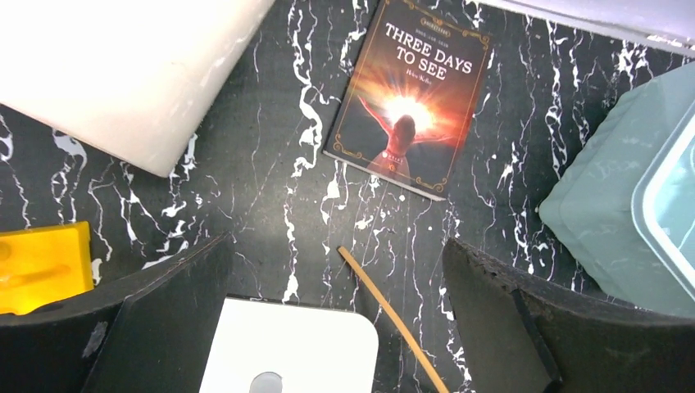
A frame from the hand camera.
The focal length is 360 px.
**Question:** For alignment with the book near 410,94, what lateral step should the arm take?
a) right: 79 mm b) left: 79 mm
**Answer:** a) right: 79 mm

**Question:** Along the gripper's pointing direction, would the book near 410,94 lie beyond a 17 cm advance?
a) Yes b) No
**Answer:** a) Yes

